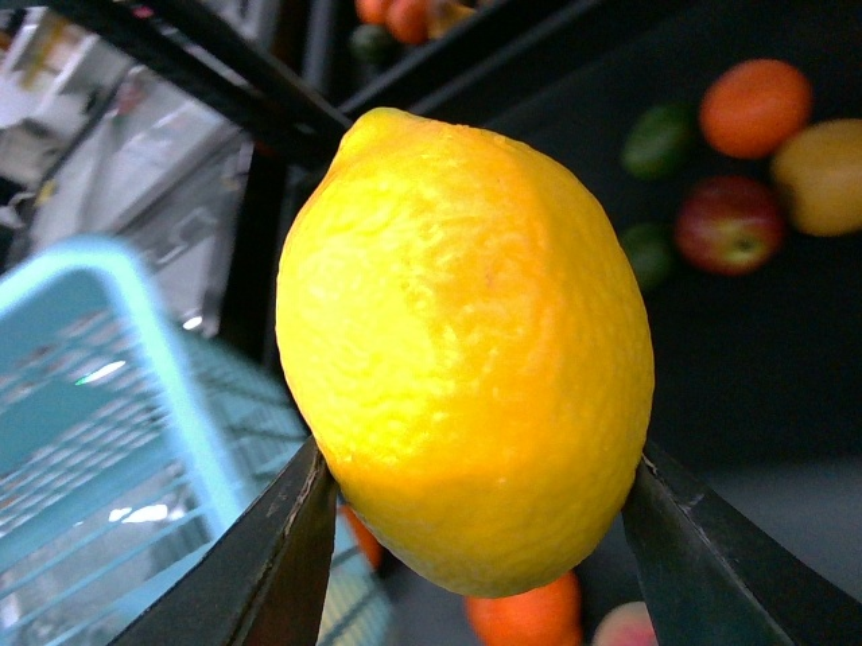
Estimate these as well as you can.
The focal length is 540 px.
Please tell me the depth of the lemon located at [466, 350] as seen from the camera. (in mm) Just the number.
68
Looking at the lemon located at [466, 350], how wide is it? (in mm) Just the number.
56
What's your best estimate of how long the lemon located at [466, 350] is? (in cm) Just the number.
8.2
